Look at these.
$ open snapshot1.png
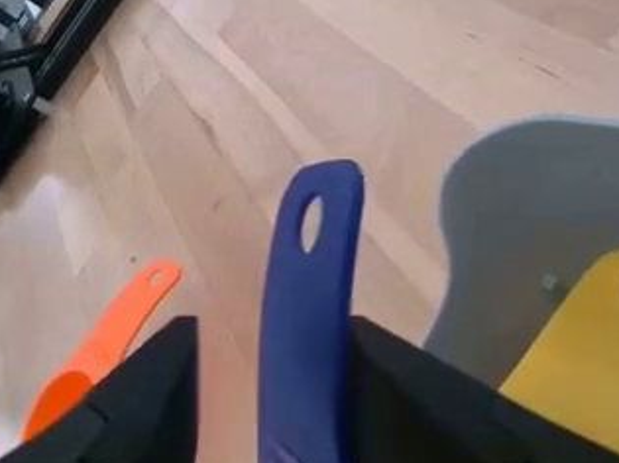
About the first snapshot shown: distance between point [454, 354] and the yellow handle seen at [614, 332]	0.042 meters
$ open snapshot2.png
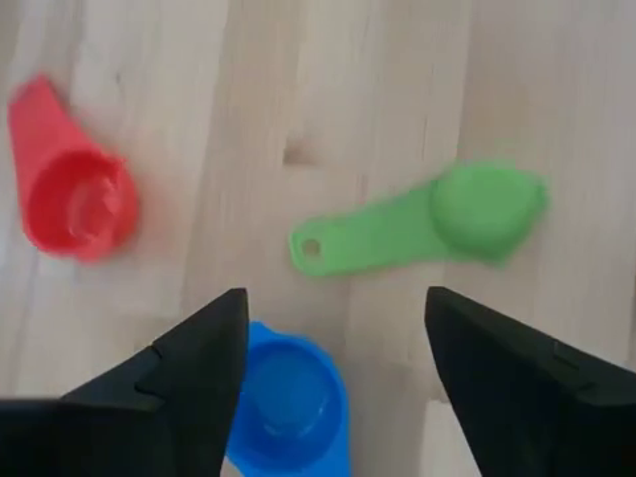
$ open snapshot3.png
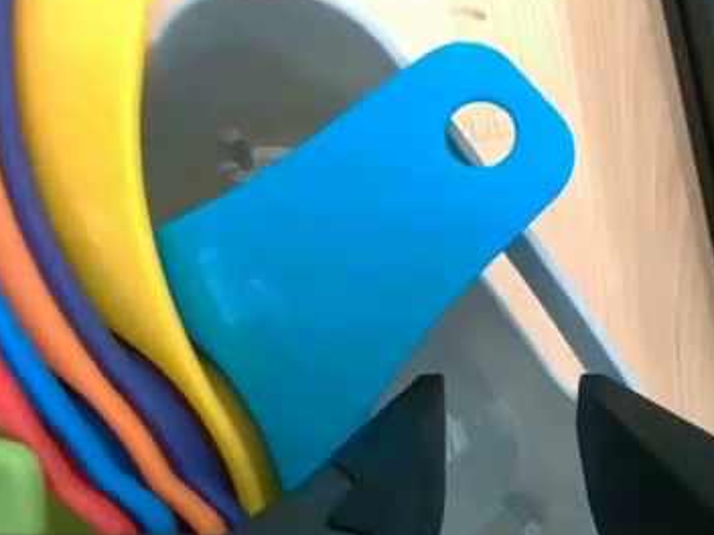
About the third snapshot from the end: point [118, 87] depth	0.512 meters
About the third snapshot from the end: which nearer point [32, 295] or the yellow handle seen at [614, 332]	the yellow handle seen at [614, 332]
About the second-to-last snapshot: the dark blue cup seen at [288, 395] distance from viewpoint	0.227 meters
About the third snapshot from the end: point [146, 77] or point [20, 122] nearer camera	point [146, 77]
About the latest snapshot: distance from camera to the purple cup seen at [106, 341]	0.092 meters
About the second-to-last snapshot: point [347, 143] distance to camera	0.242 meters
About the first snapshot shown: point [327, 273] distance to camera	0.106 meters
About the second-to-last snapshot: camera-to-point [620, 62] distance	0.233 meters
